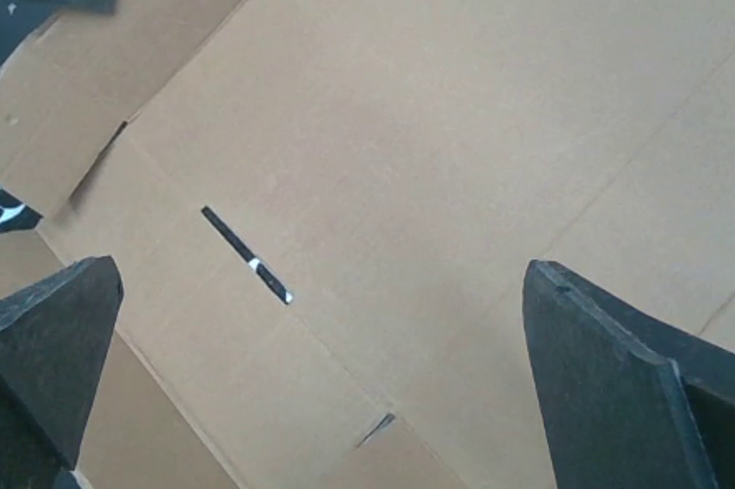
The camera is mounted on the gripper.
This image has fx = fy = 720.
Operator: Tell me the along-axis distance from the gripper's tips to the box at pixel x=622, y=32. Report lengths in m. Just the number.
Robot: 0.152
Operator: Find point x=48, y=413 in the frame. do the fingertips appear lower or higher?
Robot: higher
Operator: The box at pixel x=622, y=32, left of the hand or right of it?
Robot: right
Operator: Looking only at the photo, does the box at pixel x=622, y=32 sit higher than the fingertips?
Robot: yes
